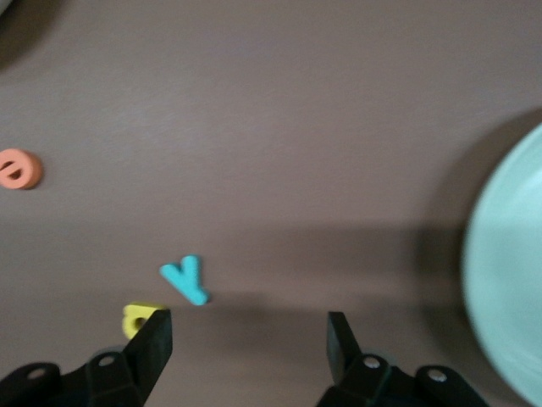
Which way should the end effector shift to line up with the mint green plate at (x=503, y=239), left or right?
Right, as far as I can tell.
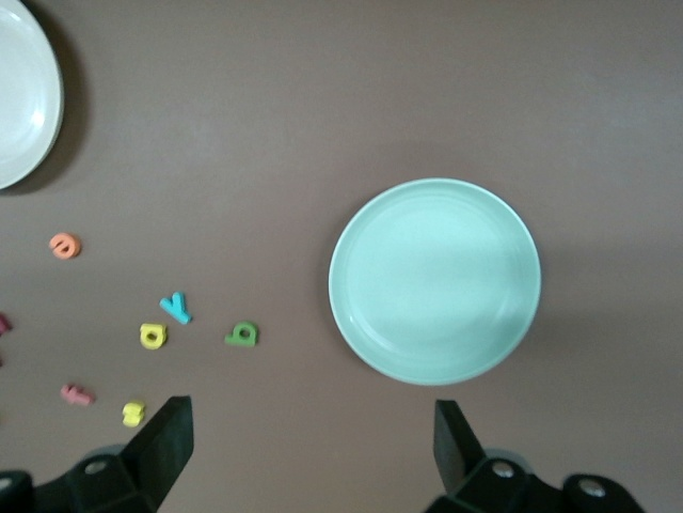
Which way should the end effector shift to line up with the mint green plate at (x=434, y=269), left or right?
Right, as far as I can tell.
